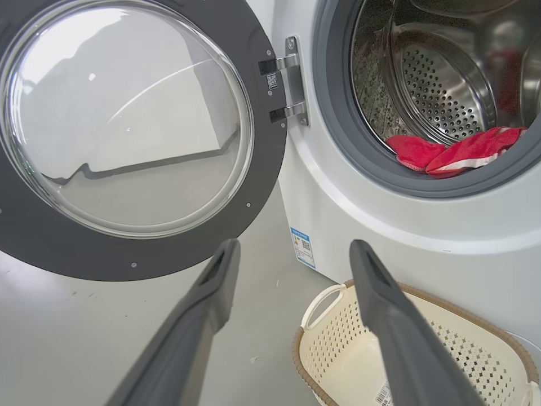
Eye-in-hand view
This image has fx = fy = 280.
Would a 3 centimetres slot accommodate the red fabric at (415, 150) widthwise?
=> Nope.
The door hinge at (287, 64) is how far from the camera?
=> 44.2 centimetres.
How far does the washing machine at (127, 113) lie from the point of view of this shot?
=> 36.5 centimetres.
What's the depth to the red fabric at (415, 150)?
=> 42.5 centimetres.
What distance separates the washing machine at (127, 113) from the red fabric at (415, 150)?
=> 42.1 centimetres.
